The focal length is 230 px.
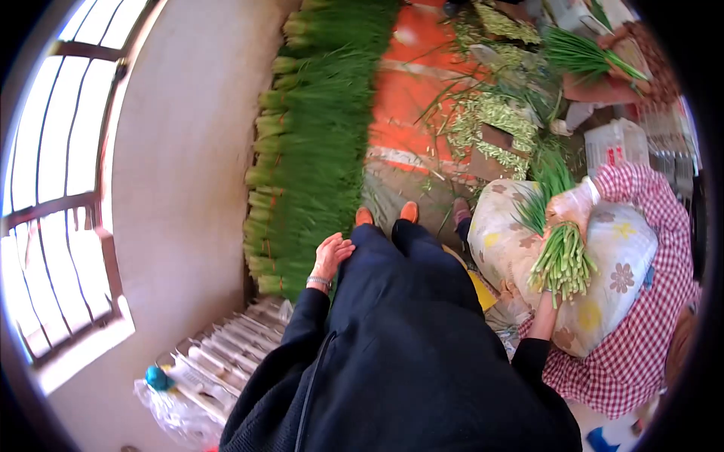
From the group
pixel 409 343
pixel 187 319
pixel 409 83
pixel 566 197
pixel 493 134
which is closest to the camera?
pixel 409 343

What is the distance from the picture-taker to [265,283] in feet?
3.835

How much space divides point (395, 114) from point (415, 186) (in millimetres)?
411

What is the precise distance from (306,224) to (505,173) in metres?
1.069

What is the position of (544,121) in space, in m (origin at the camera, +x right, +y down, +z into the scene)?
(1.087, -0.619, 0.887)

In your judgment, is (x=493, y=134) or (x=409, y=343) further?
(x=493, y=134)

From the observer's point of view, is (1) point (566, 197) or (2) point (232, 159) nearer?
(1) point (566, 197)

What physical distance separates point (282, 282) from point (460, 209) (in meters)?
1.056

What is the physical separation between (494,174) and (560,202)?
0.747 metres

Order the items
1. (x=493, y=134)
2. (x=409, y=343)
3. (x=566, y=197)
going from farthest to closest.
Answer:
1. (x=493, y=134)
2. (x=566, y=197)
3. (x=409, y=343)

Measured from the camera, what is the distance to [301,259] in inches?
47.39

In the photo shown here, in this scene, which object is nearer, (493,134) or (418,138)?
(493,134)

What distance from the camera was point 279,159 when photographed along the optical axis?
45.22 inches

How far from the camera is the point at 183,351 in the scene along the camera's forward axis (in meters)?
0.586

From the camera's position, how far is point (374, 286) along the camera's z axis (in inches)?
16.34

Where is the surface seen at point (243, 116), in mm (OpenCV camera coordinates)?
(-572, -575, 979)

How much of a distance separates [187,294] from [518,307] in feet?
3.684

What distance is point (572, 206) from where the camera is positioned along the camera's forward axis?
1.043 feet

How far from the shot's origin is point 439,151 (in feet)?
3.743

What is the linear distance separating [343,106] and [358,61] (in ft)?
0.909

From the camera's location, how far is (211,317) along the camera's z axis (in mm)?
836

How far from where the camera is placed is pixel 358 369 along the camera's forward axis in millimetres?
179

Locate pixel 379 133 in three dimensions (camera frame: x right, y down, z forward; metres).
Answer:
(0.129, -0.509, 1.157)
